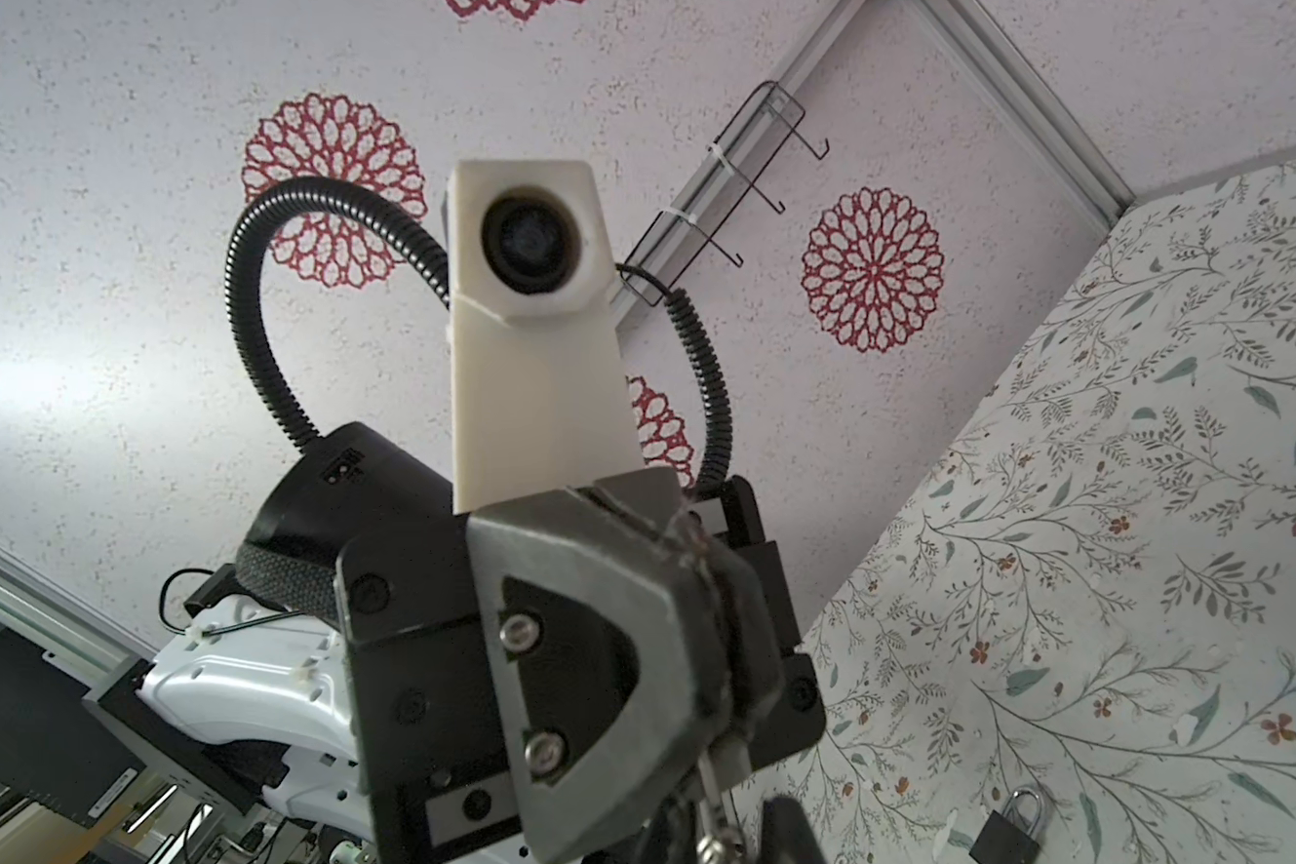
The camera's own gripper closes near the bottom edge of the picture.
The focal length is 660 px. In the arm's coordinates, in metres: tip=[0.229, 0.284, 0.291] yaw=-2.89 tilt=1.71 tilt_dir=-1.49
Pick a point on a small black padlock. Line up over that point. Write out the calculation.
Small black padlock: at (1004, 848)
Spot straight below the gripper: (722, 835)
Gap right in the picture ≈ -0.054 m, ignoring height (the point only appears right of the landing spot because of the viewpoint)
Gap up in the picture ≈ 0.218 m
Picture right, in the arm's axes = (cos(yaw), sin(yaw)) = (cos(-2.89), sin(-2.89)) = (-0.969, -0.249)
Picture up, in the arm's axes = (-sin(yaw), cos(yaw)) = (0.249, -0.969)
Move = gap right · picture right + gap up · picture up = -0.054 · (-0.969, -0.249) + 0.218 · (0.249, -0.969) = (0.107, -0.198) m
Goal = tip + move = (0.229, 0.284) + (0.107, -0.198) = (0.336, 0.086) m
Distance to move = √(0.107² + (-0.198)²) = 0.225 m
Lined up to begin with (within 0.02 m)? 0.225 ≥ 0.02, so no
